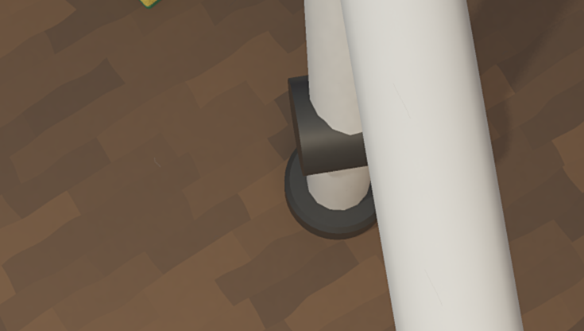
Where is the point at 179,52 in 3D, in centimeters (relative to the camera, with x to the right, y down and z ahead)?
(-9.1, -9.2, 96.4)

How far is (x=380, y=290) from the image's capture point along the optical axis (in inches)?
36.15

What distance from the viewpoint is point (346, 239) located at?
3.044 ft

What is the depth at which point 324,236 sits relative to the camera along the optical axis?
3.011 feet

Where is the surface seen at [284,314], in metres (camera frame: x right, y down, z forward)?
(-0.006, 0.114, 0.914)

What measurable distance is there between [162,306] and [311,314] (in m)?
0.114

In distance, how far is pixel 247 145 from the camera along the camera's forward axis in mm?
946

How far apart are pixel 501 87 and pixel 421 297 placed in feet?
1.791

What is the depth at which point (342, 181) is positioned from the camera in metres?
0.805

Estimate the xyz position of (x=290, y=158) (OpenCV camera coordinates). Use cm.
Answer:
(-0.1, -0.5, 91.0)

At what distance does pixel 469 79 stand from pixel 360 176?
0.362 meters

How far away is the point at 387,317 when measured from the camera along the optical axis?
2.997 feet

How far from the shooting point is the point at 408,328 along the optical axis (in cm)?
44.3

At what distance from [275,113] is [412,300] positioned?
0.523 m

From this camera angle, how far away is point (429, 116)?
435 millimetres

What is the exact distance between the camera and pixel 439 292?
0.434m
